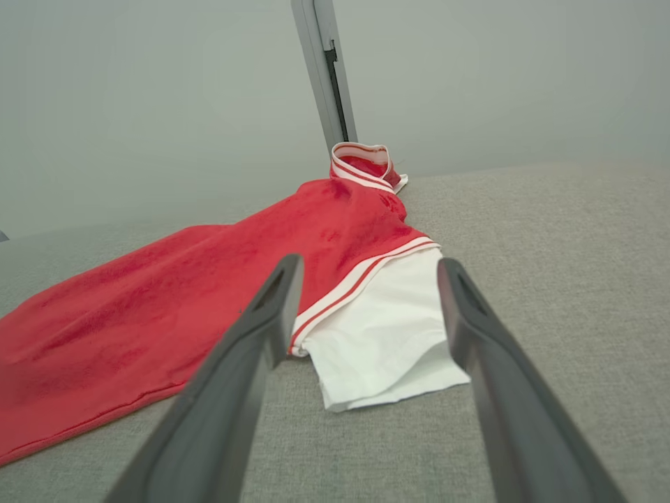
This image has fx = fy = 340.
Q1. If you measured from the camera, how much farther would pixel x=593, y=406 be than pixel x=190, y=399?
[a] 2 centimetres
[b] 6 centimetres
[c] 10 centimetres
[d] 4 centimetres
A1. [c] 10 centimetres

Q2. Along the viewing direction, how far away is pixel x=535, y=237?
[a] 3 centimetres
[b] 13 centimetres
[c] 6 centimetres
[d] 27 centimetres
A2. [d] 27 centimetres

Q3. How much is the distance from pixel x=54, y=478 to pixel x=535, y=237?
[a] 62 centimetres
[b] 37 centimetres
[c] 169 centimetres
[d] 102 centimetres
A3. [b] 37 centimetres

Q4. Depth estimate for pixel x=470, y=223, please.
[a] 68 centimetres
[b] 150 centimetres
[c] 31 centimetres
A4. [c] 31 centimetres

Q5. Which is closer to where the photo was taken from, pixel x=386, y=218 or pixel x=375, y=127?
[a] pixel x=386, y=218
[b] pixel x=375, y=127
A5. [a] pixel x=386, y=218

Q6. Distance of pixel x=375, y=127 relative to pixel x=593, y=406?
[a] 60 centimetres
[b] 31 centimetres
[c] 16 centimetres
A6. [a] 60 centimetres

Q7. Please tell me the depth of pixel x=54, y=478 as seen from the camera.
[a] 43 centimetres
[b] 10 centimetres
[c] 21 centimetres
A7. [c] 21 centimetres

